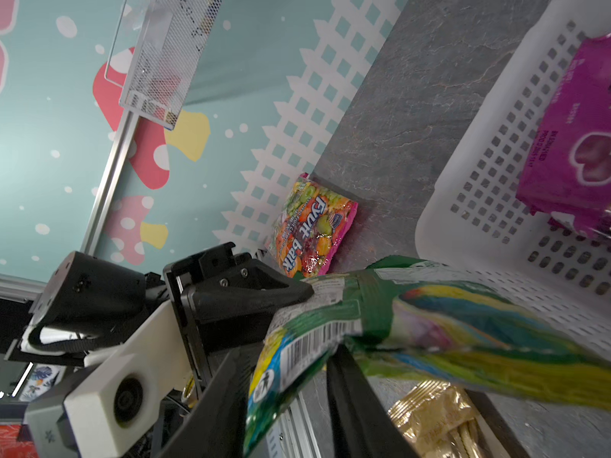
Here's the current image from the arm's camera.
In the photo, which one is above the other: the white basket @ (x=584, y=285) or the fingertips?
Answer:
The white basket @ (x=584, y=285).
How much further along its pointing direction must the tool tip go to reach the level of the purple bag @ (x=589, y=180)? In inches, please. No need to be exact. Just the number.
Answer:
5
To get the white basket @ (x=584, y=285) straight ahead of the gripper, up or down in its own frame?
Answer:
down
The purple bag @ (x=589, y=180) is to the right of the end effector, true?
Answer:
Yes.
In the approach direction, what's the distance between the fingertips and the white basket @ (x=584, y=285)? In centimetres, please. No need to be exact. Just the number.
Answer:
11
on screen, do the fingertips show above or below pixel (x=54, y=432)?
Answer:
Above.
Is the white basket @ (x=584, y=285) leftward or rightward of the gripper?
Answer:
right
